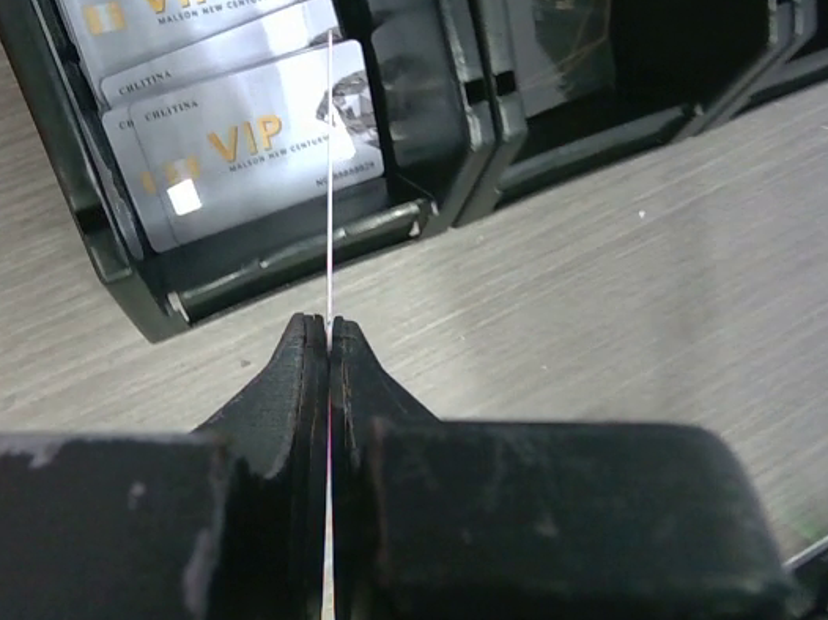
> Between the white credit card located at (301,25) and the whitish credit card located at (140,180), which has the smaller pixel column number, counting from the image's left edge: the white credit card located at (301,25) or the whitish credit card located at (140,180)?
the whitish credit card
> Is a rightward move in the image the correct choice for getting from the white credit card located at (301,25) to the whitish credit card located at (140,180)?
no
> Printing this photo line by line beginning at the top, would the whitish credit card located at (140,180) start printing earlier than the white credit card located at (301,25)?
no
